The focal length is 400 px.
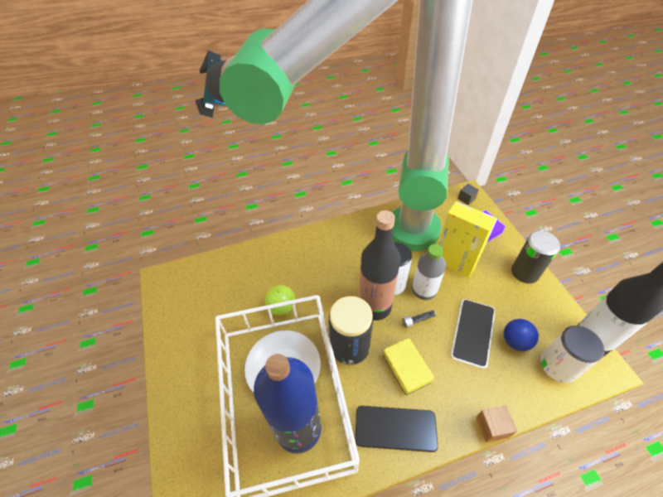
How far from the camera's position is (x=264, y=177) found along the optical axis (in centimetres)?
215.7

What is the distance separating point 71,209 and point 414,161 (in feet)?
6.285

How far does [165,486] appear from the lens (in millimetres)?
711

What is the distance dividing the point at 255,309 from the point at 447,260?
0.465 metres

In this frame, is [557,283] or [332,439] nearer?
[332,439]

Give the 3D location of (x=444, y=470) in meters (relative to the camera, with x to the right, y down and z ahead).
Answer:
(0.361, 0.708, 1.289)

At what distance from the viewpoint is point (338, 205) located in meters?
2.020

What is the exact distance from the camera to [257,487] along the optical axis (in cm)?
63.0

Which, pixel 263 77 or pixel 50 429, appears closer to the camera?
pixel 263 77

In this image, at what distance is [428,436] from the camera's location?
0.743 m

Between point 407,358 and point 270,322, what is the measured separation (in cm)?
30.8

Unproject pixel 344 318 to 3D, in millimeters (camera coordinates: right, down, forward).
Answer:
(24, 129, 742)

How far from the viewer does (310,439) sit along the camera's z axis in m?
0.693

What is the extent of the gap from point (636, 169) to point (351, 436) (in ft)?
7.428

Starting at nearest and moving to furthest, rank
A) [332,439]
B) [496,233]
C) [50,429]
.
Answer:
[332,439] → [496,233] → [50,429]

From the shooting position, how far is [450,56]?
0.657 metres

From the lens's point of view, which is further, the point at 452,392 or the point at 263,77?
the point at 452,392

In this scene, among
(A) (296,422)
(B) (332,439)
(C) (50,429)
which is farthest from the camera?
(C) (50,429)

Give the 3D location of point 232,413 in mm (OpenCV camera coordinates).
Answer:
(-191, 318, 777)

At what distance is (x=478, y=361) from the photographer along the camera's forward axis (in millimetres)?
828

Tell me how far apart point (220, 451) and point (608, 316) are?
2.485 ft

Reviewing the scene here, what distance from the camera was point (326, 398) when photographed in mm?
797

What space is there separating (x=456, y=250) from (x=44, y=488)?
1465 millimetres
